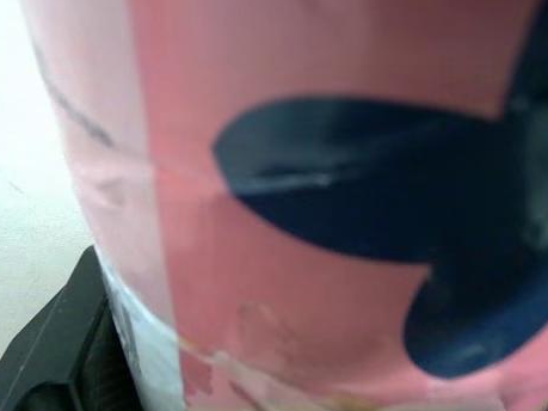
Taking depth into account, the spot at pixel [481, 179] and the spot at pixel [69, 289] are 60 millimetres apart.
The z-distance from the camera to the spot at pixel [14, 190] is 123 millimetres.
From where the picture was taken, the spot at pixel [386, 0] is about 45 millimetres away.
